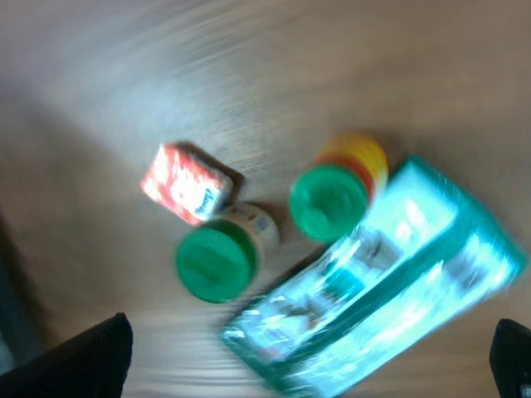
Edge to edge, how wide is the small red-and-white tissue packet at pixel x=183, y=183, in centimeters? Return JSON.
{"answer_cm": 7.7}
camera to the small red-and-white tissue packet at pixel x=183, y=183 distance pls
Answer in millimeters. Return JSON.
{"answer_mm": 350}
